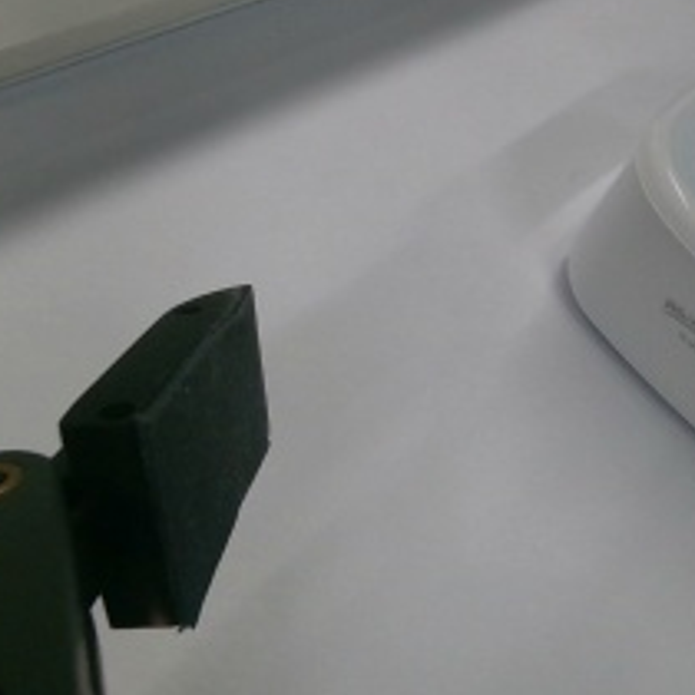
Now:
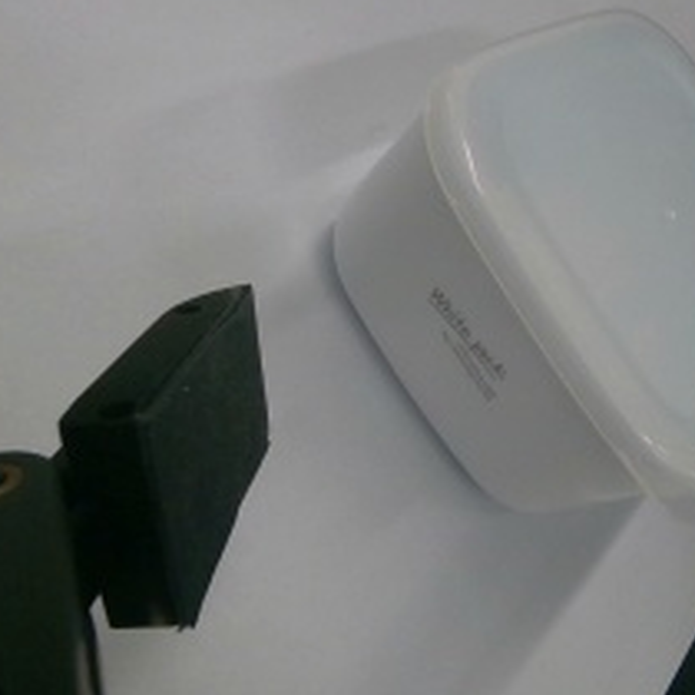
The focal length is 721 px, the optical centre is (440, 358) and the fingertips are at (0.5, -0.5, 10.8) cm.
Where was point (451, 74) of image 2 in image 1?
[655, 118]
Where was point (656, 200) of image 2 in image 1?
out of view
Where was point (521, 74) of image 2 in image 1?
out of view
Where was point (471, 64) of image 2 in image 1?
[672, 108]
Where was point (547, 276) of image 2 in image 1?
out of view
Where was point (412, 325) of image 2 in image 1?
[650, 333]
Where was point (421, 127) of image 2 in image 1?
[636, 166]
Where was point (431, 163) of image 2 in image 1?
[650, 195]
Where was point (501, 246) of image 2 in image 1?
out of view
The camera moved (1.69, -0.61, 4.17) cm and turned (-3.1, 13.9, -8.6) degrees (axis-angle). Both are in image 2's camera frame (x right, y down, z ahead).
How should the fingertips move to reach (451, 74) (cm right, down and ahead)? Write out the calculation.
Match in image 1: (655, 118)
Lens distortion: small
Corrected for the turn = (655, 118) rotated by (3.1, -13.9, 8.6) degrees = (512, 107)
Parallax in x = 512 - 451 = 61 px
Pixels from centre = 512 - 440 = 72 px
Depth = (focal length · move right - pixels from centre · move ahead) / parallax = (721 · 1.69 - 72 · 4.17) / 61 = (1218.49 - 300.24) / 61 = 918.25 / 61 = 15.1 cm
Right of the camera = (x - centre x) · depth / focal length = (451 - 440) · 15.1 / 721 = 0.2 cm
Down from the camera = (y - centre y) · depth / focal length = (74 - 358) · 15.1 / 721 = -5.9 cm
From the fingertips = (right, down, depth) - fingertips = (0.2, -5.9, 15.1) - (0.5, -0.5, 10.8) = (-0.3, -5.4, 4.3) cm
Would closing now pinch that exact spot? no
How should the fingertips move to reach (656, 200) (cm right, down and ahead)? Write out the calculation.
Match in image 1: out of view, so can't triangulate
Depth by eye ≈ 18.0 cm
Right of the camera = (x - centre x) · depth / focal length = (656 - 440) · 18.0 / 721 = 5.4 cm
Down from the camera = (y - centre y) · depth / focal length = (200 - 358) · 18.0 / 721 = -3.9 cm
From the fingertips = (right, down, depth) - fingertips = (5.4, -3.9, 18.0) - (0.5, -0.5, 10.8) = (4.9, -3.4, 7.2) cm
Would closing now pinch that exact spot? no
